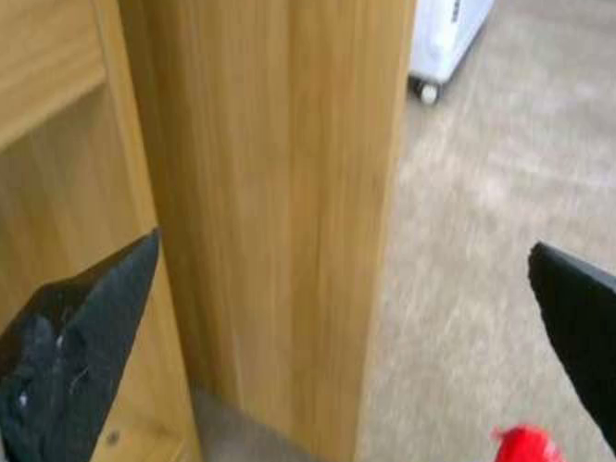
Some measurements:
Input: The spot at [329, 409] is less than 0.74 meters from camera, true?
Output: Yes
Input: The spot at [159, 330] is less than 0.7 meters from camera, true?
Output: Yes
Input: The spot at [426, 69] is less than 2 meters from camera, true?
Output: Yes
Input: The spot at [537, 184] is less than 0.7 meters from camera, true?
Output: No
